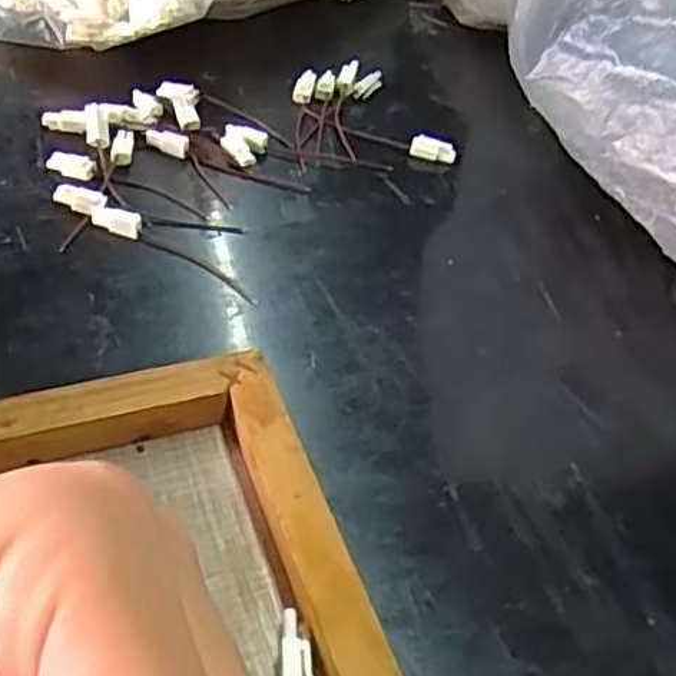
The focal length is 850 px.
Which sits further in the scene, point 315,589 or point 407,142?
point 407,142

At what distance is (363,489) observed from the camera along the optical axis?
336mm

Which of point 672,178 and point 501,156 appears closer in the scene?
point 672,178

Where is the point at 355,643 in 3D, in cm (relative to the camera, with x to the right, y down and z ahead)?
(0.5, 9.0, 26.7)

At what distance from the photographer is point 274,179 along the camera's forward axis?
471 millimetres

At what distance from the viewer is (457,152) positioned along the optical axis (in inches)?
19.77

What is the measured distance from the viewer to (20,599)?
0.368 feet

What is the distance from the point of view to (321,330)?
0.393 metres

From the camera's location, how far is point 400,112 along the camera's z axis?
1.771ft

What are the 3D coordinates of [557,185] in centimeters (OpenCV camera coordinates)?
(13.3, -9.3, 52.6)

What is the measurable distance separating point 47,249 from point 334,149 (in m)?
0.182

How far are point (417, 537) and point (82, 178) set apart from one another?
26.0cm

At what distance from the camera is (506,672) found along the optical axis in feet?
0.977

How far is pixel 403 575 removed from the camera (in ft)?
1.030

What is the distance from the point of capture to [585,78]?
1.459 feet

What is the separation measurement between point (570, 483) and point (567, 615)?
0.056 m

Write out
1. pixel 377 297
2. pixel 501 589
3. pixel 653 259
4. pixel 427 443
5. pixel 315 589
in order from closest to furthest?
pixel 315 589 → pixel 501 589 → pixel 427 443 → pixel 377 297 → pixel 653 259

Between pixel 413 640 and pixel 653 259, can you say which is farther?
pixel 653 259

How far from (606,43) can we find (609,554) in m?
0.255

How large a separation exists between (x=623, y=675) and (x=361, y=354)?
154 millimetres

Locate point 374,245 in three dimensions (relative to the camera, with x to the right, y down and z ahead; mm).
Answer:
(19, -48, 439)

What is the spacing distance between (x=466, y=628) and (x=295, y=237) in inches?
8.20

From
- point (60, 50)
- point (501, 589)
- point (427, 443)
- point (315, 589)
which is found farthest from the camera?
point (60, 50)
